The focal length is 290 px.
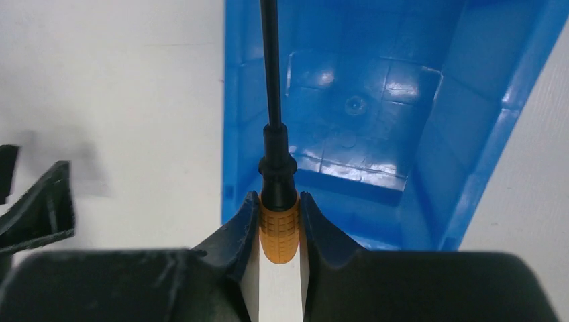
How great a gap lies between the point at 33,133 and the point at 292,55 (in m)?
0.383

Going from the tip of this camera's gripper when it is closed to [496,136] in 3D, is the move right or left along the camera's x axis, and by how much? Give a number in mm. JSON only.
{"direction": "right", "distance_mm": 110}

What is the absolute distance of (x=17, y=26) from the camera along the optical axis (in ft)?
1.110

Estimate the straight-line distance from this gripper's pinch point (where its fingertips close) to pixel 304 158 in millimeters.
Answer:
151

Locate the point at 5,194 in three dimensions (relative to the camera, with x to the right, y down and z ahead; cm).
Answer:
(-35.4, 3.9, 36.3)

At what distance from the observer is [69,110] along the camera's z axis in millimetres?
363

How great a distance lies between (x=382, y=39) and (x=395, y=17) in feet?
0.058

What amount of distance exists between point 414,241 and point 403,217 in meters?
0.041

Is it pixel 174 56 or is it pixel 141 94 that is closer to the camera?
pixel 174 56

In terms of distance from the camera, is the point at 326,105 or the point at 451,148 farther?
the point at 326,105

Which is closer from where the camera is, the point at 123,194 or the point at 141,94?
the point at 141,94

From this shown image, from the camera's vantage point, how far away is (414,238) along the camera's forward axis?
0.748 feet

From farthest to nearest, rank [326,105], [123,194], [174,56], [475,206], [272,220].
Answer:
1. [123,194]
2. [174,56]
3. [326,105]
4. [475,206]
5. [272,220]

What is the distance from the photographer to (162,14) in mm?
285

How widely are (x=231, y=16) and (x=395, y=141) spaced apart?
17.9cm

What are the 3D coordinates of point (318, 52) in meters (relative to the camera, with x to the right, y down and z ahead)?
(0.029, -0.098, 0.254)

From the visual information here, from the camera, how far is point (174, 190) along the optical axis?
1.197 ft

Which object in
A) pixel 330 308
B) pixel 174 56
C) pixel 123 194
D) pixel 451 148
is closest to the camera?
pixel 330 308

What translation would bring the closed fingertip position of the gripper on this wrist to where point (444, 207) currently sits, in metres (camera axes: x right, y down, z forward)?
(0.103, 0.010, 0.034)

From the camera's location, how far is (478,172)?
0.156 m

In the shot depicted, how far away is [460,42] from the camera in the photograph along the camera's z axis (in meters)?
0.207

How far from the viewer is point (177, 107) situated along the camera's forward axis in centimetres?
32.1

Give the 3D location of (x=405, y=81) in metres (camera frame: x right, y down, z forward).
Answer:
(0.102, -0.070, 0.244)

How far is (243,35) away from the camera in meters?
0.170

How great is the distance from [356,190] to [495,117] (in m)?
0.156

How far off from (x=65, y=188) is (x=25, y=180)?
167 millimetres

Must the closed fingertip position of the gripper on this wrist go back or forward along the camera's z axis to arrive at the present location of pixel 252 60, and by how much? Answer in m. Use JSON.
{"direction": "forward", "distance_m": 0.038}
